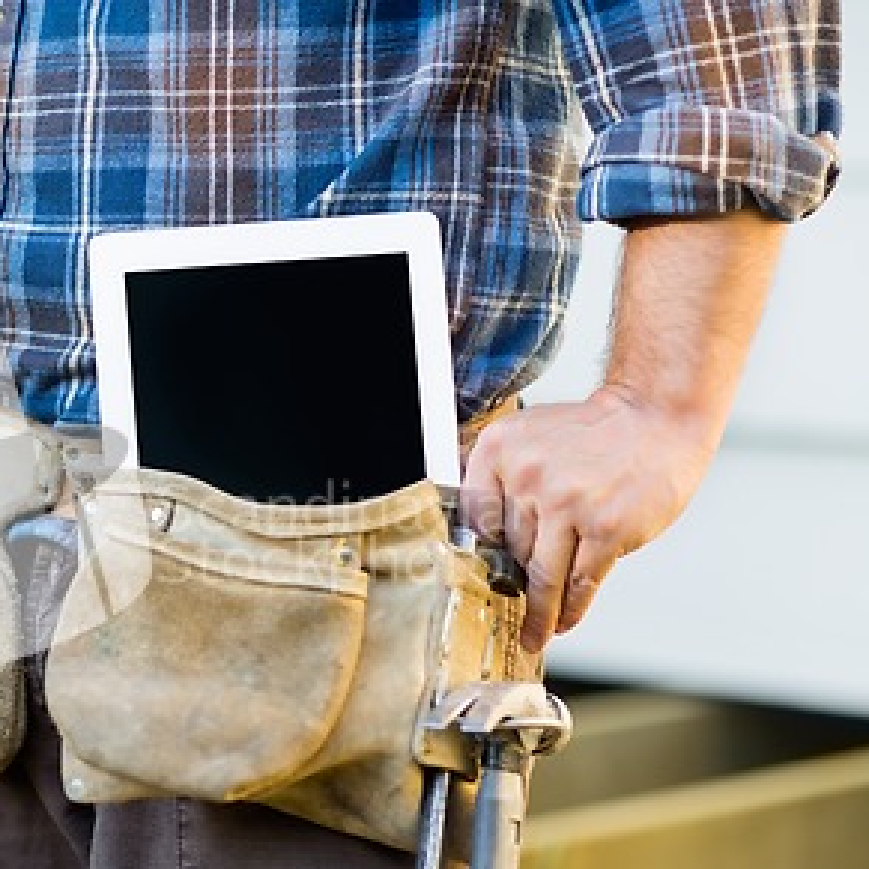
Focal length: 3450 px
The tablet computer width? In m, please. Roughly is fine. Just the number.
0.2

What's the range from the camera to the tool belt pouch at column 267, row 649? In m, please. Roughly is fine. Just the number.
1.8

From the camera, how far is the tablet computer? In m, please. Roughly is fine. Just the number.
1.8

